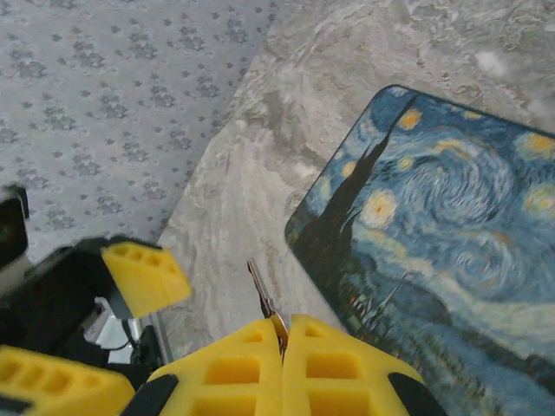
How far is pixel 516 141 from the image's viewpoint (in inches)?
5.71

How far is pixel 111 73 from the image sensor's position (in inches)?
22.54

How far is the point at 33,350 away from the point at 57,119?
1.611 feet

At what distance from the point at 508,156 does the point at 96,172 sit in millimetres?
647

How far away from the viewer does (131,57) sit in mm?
577

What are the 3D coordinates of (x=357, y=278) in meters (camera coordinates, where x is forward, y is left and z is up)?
(0.185, -0.043, -0.038)

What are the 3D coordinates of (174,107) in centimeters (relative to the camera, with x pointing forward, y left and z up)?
(64.0, 19.7, 19.2)

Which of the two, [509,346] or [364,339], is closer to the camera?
[509,346]

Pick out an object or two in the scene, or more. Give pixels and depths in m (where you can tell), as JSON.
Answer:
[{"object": "box", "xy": [451, 243], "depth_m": 0.152}, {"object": "key", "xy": [264, 295]}]

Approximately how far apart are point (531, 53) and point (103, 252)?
32.0 centimetres

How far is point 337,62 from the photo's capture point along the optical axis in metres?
0.400

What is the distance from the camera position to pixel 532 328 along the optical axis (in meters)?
0.120

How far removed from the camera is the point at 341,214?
0.210m

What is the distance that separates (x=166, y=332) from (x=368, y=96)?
1.394 feet

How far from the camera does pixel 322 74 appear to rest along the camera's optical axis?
0.418 meters

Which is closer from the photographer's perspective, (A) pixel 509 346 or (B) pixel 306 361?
(B) pixel 306 361

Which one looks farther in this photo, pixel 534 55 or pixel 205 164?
pixel 205 164

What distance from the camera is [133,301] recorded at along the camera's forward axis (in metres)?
0.237
